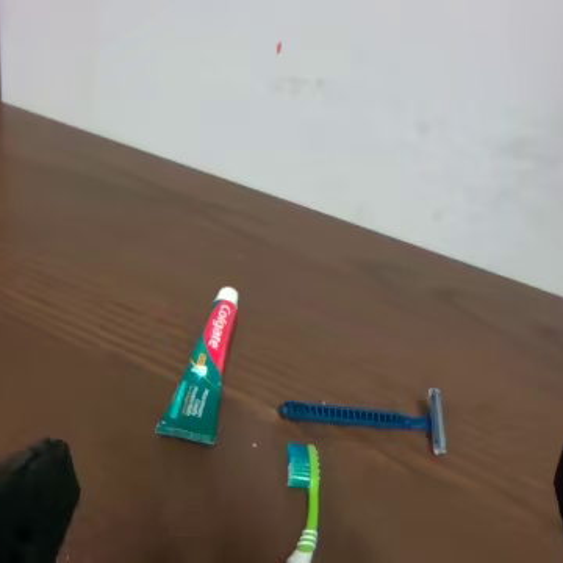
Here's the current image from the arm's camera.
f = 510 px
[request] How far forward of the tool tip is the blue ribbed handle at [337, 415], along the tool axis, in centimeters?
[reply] Approx. 19.5 centimeters
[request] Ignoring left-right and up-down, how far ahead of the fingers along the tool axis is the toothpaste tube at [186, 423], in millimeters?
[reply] Approx. 159 millimeters
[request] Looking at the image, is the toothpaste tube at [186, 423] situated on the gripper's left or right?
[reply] Left
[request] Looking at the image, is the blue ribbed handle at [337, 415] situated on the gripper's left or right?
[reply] Right
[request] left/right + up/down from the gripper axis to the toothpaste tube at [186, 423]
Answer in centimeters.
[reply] Left by 6.8 centimeters, then down by 13.1 centimeters
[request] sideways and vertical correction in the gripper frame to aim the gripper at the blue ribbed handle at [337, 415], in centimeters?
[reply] Right by 2.2 centimeters, then down by 15.6 centimeters
